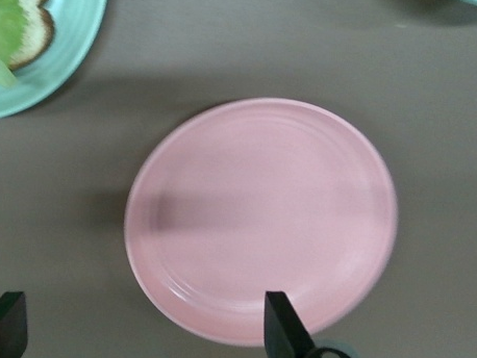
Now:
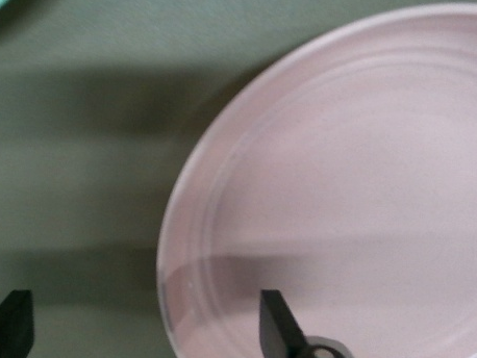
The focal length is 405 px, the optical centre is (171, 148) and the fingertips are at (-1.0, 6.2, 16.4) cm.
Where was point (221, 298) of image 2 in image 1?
[159, 222]
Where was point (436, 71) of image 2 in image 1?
[290, 128]
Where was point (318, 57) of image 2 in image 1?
[228, 113]
